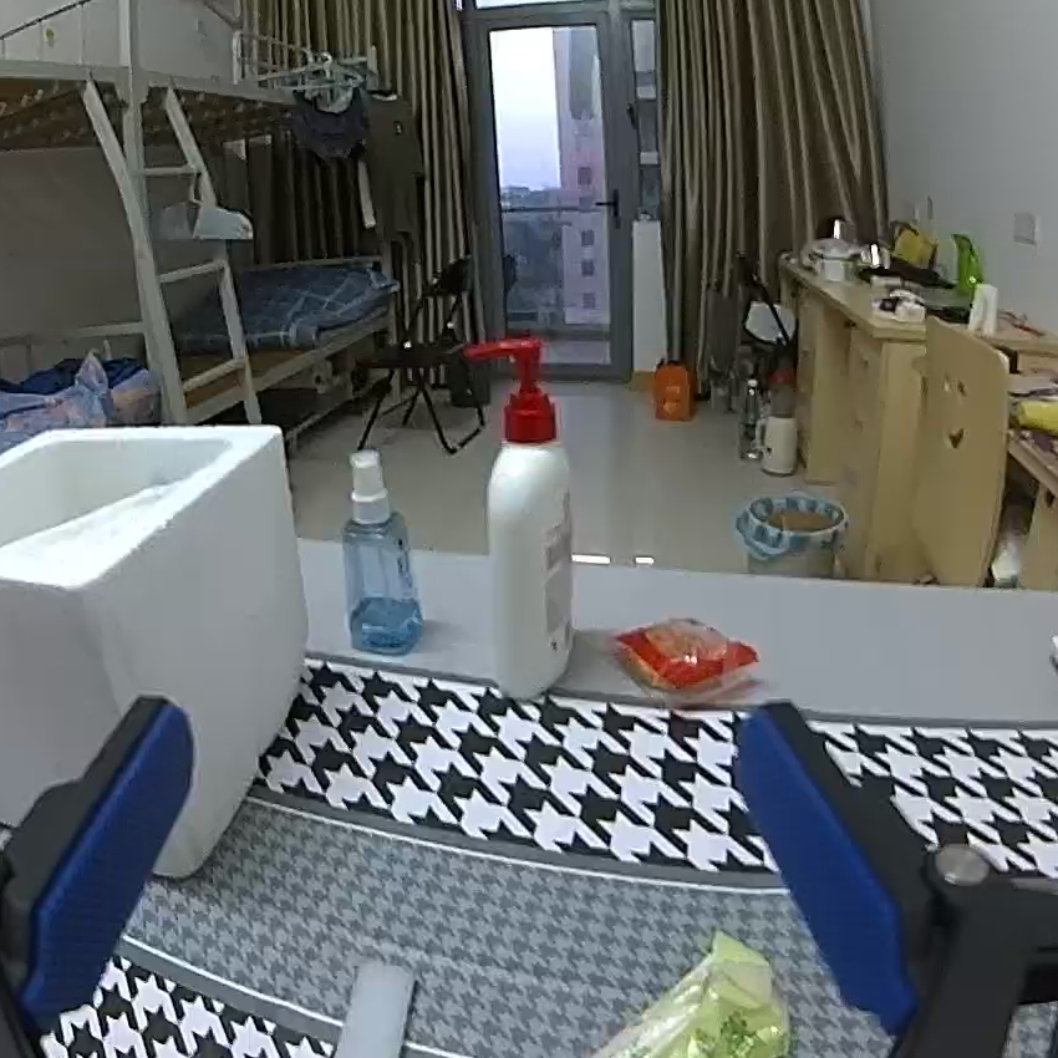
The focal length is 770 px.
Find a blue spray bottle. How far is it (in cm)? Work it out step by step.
Position in the image: (379, 574)
Opposite edges: (367, 447), (388, 653)
Apparent span = √((388 - 367)² + (653 - 447)²) = 207 px
Real span ≈ 13.3 cm
Distance from the camera = focal length · real span / apparent span = 770 · 13.3 / 207 = 49.5 cm
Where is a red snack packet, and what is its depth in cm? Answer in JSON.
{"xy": [687, 655], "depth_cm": 41.4}
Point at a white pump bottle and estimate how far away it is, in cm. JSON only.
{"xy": [532, 549], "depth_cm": 39.3}
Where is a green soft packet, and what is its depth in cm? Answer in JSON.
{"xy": [693, 1041], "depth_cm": 19.5}
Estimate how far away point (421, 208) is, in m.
3.740
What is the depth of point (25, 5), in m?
2.247
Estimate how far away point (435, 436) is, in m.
3.313
